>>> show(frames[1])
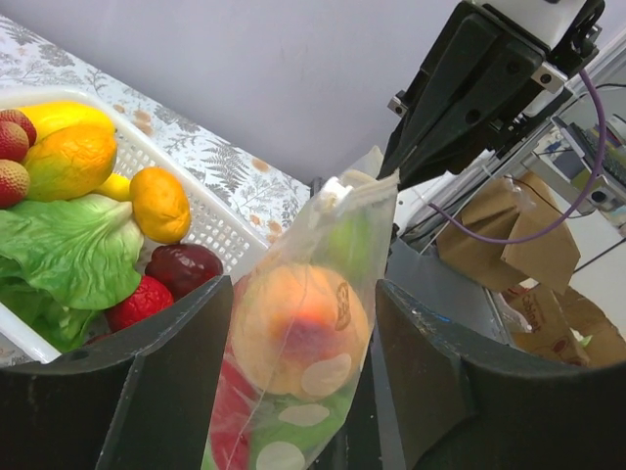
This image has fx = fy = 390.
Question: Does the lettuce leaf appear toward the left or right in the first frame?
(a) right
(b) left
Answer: (b)

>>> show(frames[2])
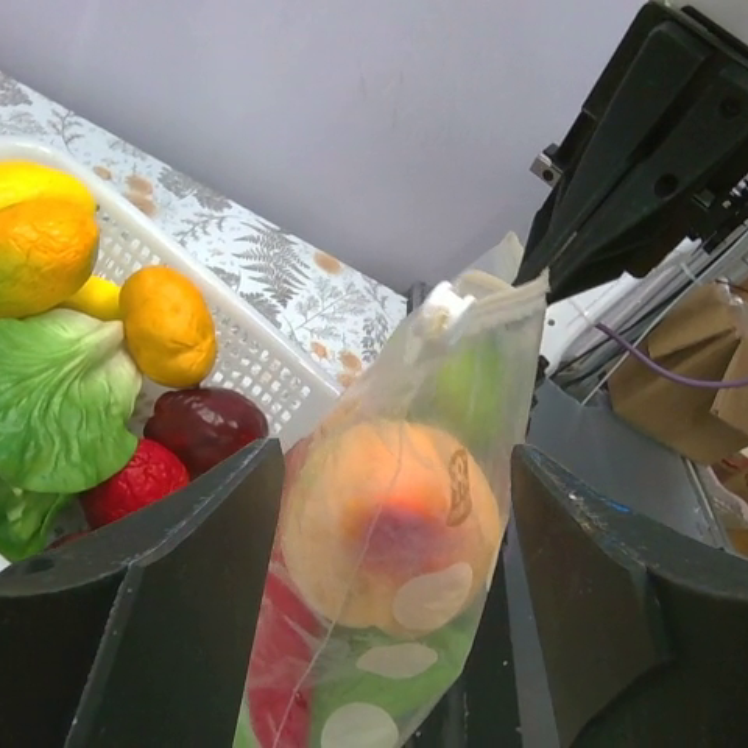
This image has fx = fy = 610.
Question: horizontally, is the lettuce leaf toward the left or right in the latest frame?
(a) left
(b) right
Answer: (a)

